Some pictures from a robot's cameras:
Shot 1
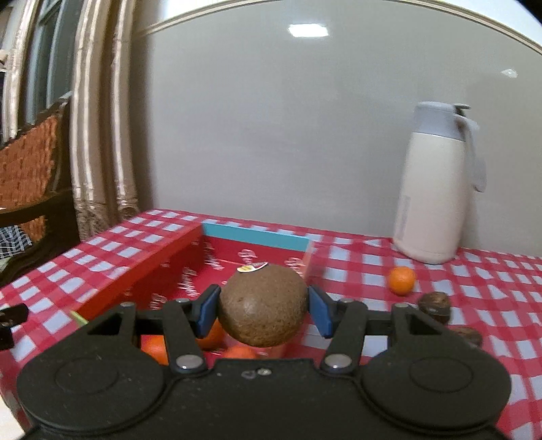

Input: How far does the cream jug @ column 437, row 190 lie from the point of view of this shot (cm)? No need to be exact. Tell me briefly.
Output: That's 32 cm.
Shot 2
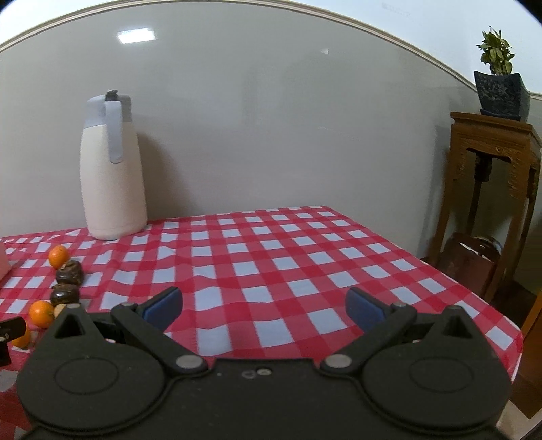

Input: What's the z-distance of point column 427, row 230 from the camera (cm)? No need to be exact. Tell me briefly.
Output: About 85 cm.
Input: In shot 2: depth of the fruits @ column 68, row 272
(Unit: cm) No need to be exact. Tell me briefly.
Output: Depth: 25 cm.
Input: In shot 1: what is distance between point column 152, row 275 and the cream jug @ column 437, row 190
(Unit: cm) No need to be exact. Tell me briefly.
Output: Roughly 41 cm in a straight line.
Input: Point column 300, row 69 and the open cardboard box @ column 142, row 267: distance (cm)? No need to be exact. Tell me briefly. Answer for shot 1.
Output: roughly 47 cm
